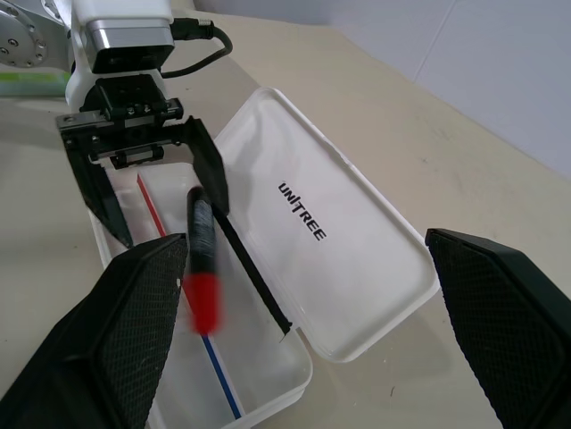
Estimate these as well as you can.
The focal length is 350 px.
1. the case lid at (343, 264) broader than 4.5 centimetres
Yes.
